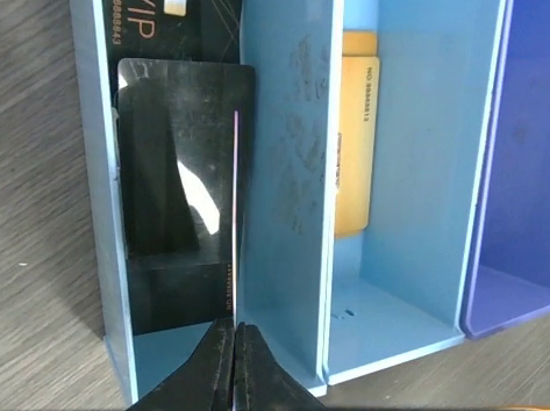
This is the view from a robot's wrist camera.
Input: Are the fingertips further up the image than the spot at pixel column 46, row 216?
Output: No.
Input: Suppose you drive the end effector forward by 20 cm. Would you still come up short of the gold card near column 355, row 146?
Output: no
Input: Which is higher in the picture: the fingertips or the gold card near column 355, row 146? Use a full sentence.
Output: In the picture, the gold card near column 355, row 146 appears higher than the fingertips.
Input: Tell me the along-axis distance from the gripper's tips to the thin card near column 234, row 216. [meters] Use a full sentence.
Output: Counting only the direction the gripper points, the thin card near column 234, row 216 is ahead of the jaw tips by 0.075 m.
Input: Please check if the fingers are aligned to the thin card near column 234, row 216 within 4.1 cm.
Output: yes
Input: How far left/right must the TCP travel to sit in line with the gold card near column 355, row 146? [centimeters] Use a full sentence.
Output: Relative to the jaws, the side-to-side position of the gold card near column 355, row 146 is 6.0 cm right.
